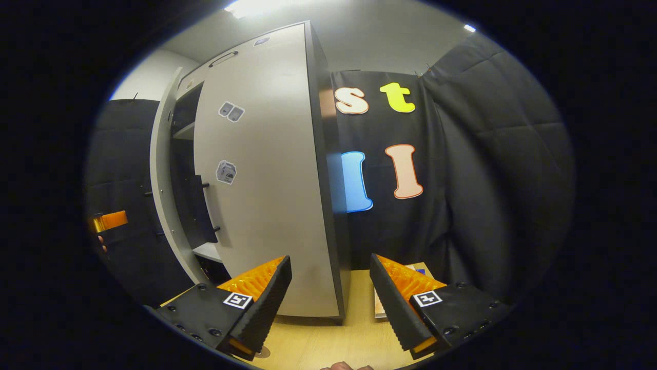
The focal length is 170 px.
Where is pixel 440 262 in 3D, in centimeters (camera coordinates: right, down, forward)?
(84.3, 50.7, 91.4)

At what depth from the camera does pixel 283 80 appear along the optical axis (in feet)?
0.77

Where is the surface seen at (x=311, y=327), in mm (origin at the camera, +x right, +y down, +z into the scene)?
(-42, 515, 434)

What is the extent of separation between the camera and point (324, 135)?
0.27m

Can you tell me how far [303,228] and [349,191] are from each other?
0.54 meters

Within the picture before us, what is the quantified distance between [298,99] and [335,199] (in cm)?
22.4

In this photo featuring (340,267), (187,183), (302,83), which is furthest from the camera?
(187,183)

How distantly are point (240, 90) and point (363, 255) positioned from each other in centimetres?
97.8

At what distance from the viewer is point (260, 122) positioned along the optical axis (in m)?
0.25

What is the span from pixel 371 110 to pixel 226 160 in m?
0.85

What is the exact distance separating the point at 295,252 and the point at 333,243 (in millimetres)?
76

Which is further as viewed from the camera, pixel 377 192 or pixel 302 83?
pixel 377 192

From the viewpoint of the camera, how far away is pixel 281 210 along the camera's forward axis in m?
0.29

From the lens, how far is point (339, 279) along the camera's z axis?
31.8cm

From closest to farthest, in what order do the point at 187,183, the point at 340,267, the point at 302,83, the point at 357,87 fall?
the point at 302,83 → the point at 340,267 → the point at 187,183 → the point at 357,87

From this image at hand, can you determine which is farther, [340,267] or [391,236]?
[391,236]

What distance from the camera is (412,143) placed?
0.82m

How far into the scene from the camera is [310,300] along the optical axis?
34.5 centimetres

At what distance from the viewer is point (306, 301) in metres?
0.35

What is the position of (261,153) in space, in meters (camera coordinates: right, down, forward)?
(-0.106, -0.092, 0.267)

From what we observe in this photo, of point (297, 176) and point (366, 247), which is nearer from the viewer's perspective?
point (297, 176)

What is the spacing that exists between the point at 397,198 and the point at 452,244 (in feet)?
1.76

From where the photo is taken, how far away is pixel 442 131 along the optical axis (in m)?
0.73
